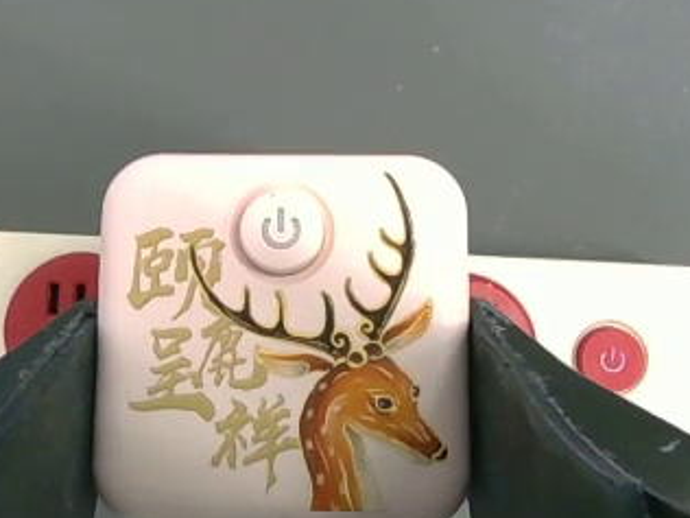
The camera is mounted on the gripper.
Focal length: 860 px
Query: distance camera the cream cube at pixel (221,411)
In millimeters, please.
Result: Around 123 mm.
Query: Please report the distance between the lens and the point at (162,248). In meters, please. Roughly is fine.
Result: Close to 0.12 m.
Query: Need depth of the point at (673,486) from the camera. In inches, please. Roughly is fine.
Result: Around 3 in.
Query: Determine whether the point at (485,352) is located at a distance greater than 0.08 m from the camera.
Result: Yes.
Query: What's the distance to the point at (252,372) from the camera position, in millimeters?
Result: Estimated at 123 mm.
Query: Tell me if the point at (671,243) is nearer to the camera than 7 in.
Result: No.
